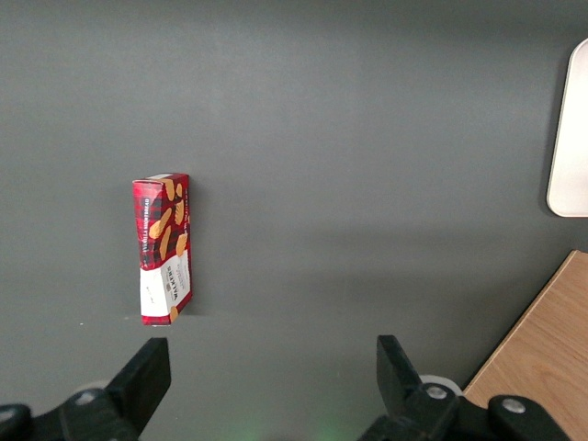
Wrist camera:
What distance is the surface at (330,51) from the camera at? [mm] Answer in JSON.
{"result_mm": 490}
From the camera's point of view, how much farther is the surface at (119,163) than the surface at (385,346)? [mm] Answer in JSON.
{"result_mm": 392}
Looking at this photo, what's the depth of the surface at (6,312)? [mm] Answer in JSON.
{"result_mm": 565}
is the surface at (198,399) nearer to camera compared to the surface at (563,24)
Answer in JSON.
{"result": false}
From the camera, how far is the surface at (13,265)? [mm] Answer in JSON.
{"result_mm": 553}
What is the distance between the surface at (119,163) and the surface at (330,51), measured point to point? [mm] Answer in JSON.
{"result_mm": 342}
